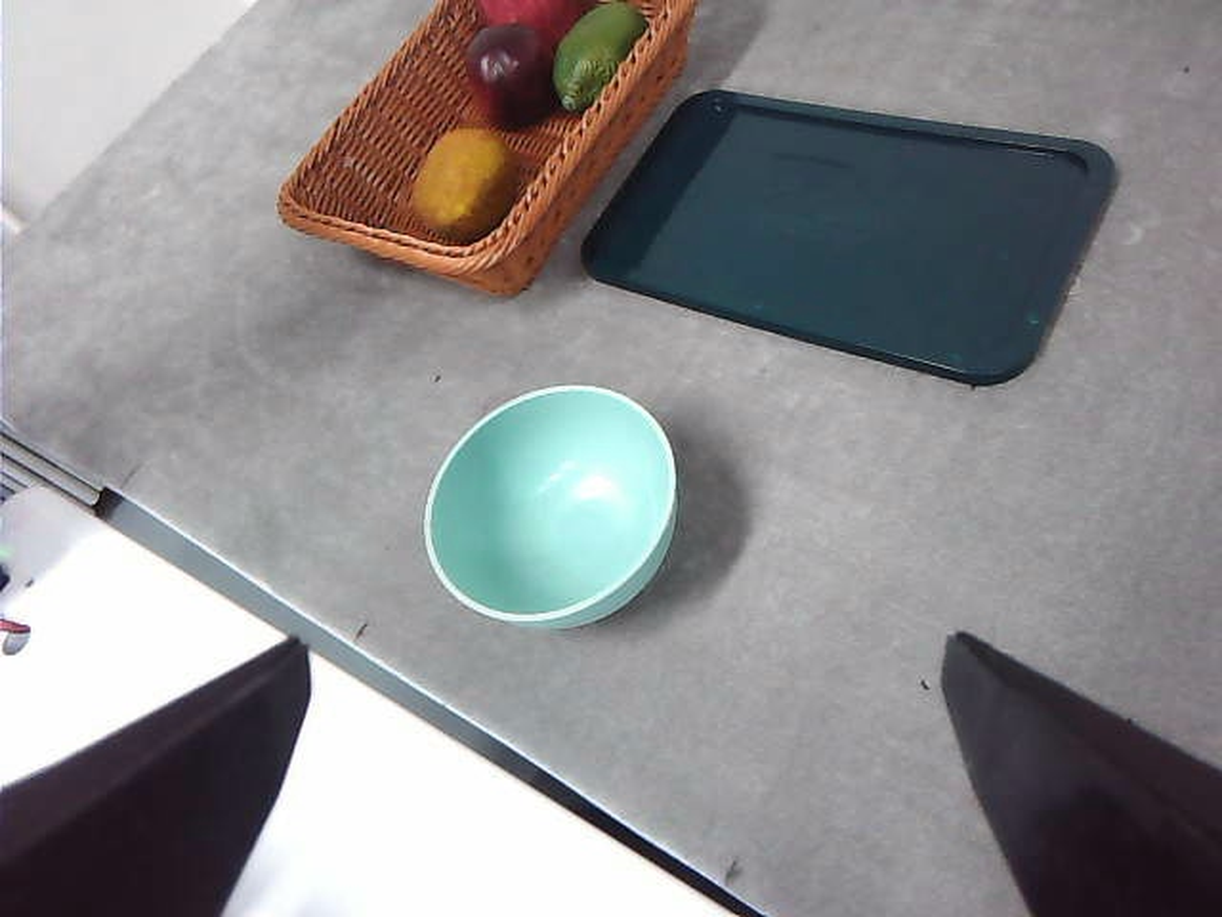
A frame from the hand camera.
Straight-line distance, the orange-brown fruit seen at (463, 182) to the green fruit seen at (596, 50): twelve centimetres.
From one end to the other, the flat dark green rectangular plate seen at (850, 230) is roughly twenty-seven centimetres.
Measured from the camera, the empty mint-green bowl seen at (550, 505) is forty-four centimetres away.
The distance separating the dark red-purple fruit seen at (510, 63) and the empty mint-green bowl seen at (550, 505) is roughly thirty-one centimetres.
